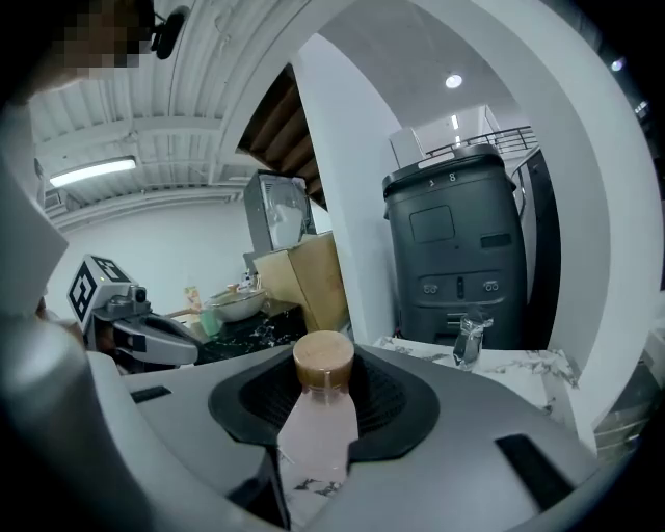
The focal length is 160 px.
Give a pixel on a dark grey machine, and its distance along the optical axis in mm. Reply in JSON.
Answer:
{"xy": [457, 250], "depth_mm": 484}

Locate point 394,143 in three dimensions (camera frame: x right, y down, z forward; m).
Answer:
(0.691, -1.345, 1.388)

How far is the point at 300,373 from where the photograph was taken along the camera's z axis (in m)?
0.084

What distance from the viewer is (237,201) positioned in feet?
9.249

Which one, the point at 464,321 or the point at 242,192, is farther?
the point at 242,192

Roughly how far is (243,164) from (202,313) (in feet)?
7.758

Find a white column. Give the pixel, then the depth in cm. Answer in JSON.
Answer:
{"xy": [358, 209], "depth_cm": 79.4}

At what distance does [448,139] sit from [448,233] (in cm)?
582.0

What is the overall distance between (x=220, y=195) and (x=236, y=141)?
51.15 inches

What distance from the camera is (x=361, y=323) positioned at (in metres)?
0.773

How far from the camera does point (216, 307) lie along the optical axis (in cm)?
56.7

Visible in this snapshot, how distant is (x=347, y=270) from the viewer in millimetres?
763

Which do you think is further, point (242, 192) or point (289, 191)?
point (242, 192)

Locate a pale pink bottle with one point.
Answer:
(317, 437)

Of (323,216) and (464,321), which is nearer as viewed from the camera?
(464,321)

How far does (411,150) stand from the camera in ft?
4.248

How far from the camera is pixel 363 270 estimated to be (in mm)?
770

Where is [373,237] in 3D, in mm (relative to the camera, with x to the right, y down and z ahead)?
(244, -170, 872)

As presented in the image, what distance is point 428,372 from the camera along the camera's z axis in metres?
0.061

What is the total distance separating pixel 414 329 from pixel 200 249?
10.467 feet
